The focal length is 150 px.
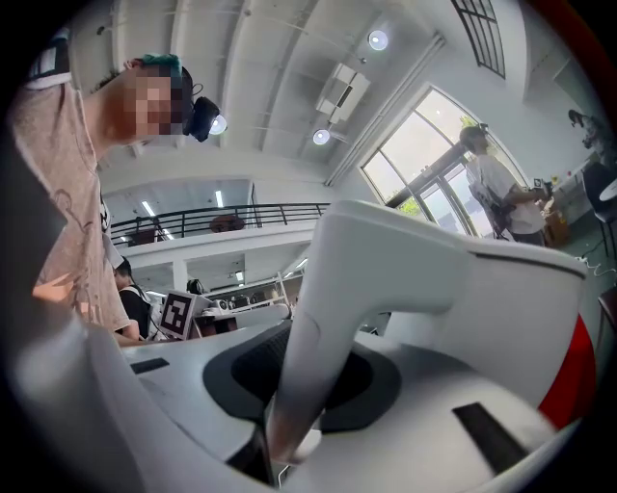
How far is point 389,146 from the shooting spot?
10.829ft

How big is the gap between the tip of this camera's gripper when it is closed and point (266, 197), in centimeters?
408.7

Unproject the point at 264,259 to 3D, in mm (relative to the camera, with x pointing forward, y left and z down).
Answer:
(3805, 1191, 387)

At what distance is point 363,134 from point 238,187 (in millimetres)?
4157

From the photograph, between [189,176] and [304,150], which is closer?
[189,176]

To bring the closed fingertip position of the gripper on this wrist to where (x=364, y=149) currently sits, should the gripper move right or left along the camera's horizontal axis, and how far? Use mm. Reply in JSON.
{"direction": "right", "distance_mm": 1652}

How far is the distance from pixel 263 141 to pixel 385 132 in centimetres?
345.5

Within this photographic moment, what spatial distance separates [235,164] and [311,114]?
258.7cm

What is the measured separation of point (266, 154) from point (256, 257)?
3.250 metres

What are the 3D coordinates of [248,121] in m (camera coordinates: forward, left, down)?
(3.085, 1.653, -3.370)

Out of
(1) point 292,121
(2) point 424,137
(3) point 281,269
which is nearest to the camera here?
(2) point 424,137

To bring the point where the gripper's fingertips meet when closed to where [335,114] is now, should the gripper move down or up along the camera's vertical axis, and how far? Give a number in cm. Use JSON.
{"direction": "up", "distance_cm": 329.8}

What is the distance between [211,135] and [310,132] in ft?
9.653

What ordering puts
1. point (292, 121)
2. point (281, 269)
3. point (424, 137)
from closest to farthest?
point (424, 137), point (292, 121), point (281, 269)

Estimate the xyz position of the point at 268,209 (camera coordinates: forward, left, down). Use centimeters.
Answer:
(366.4, 105.6, -93.5)

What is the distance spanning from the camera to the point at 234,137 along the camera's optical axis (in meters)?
3.346

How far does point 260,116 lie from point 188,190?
3228 mm

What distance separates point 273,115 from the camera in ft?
9.902

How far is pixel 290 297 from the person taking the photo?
261.05 inches

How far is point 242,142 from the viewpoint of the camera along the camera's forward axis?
360.5cm

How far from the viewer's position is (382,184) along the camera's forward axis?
380.7cm

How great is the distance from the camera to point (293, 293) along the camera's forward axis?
6.745m

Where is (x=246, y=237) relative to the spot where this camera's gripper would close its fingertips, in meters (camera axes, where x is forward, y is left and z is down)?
(2.719, 1.269, -0.212)

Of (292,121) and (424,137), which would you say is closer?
(424,137)

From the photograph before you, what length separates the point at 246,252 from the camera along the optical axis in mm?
2936

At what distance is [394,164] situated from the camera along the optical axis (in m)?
3.330
